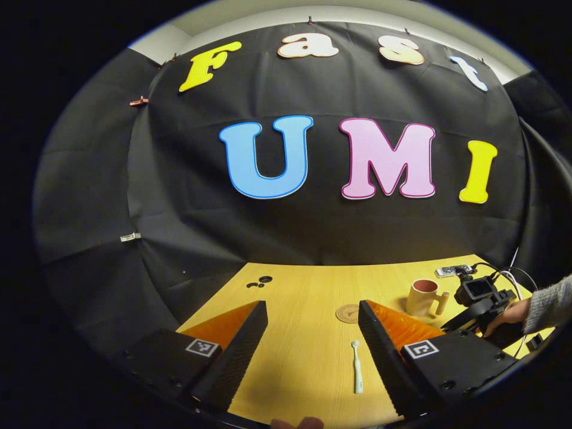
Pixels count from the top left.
* **farther one between the coaster @ x=348, y=313 and pixel x=407, y=215:** pixel x=407, y=215
* **pixel x=400, y=123 camera distance (mm):** 496
* **pixel x=308, y=289 distance from lens (mm):** 607
* **range to pixel x=466, y=180 (mm):** 483
